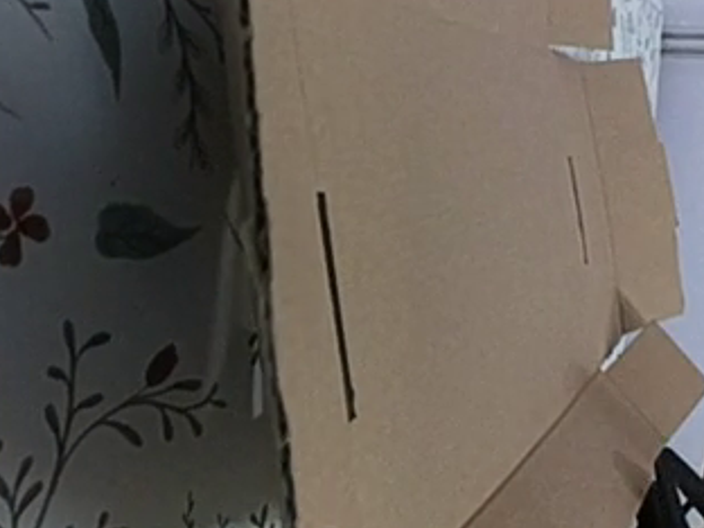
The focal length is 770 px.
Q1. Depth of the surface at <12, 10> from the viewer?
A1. That's 12.5 centimeters.

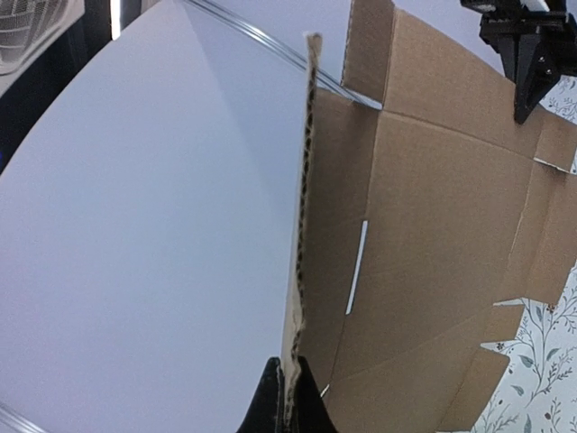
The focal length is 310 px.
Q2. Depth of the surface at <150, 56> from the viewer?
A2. That's 67.8 centimeters.

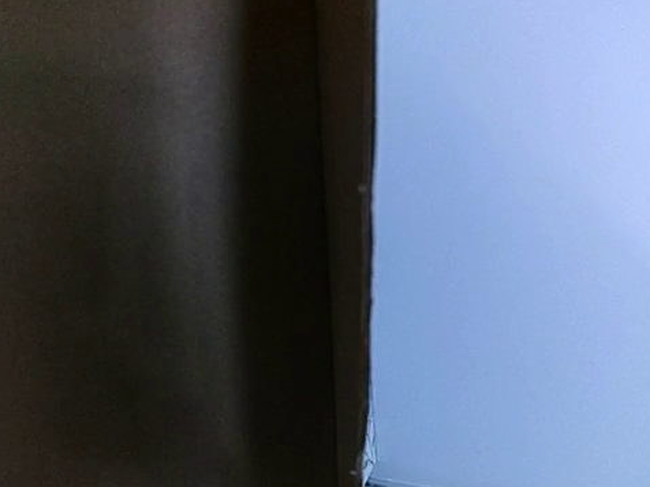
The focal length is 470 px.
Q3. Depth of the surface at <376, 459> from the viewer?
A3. That's 68.9 centimeters.

